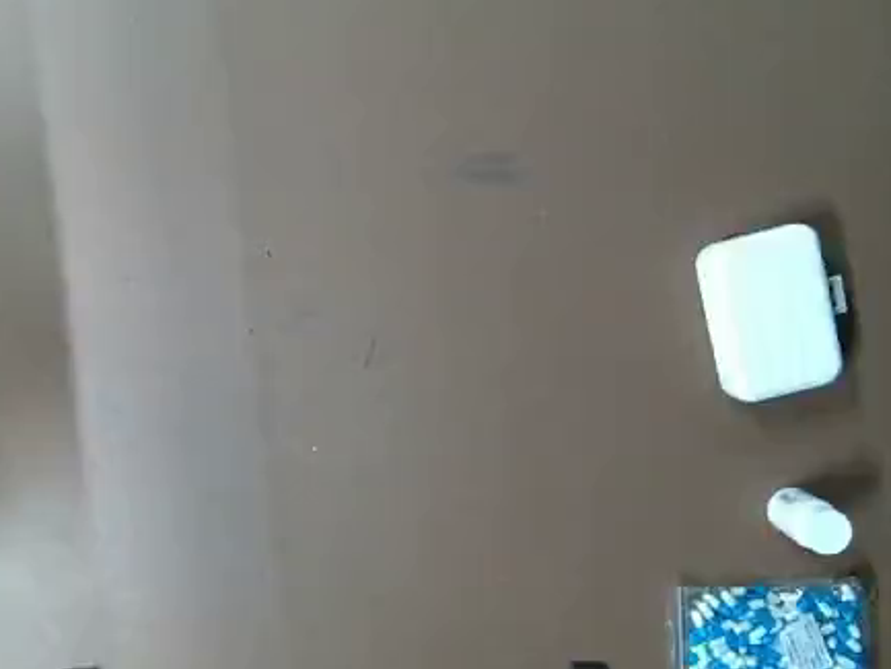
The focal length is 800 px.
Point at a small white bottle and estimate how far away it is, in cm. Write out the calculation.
Position in the image: (803, 517)
Edges: (773, 496), (846, 545)
Span in the image = √((846 - 773)² + (545 - 496)²) = 88 px
Real span ≈ 5.8 cm
Distance from the camera = focal length · real span / span in the image = 800 · 5.8 / 88 = 52.7 cm
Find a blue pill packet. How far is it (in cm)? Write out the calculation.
Position in the image: (770, 637)
Edges: (679, 647), (870, 635)
Span in the image = √((870 - 679)² + (647 - 635)²) = 191 px
Real span ≈ 13.6 cm
Distance from the camera = focal length · real span / span in the image = 800 · 13.6 / 191 = 57.0 cm
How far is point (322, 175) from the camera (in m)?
0.548
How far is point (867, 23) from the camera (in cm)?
52.4
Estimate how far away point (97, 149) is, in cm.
55.1
